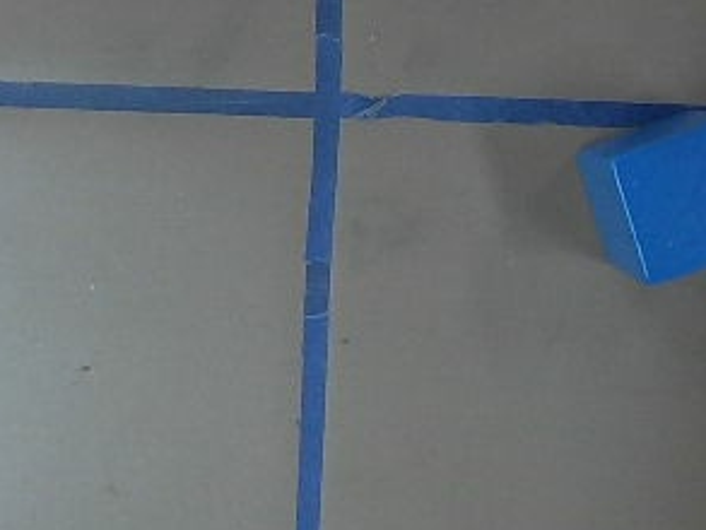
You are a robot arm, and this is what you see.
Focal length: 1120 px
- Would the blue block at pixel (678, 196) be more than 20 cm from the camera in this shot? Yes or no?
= yes
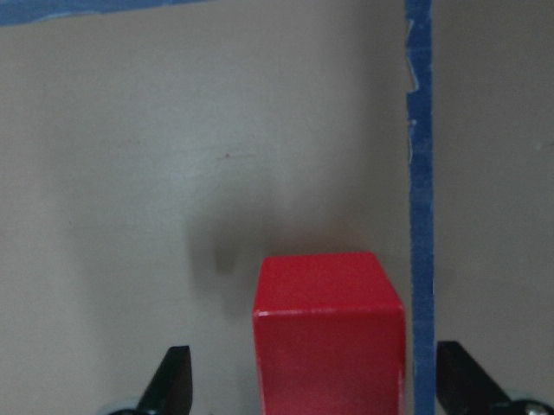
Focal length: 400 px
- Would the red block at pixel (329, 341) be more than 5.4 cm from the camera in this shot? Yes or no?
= yes
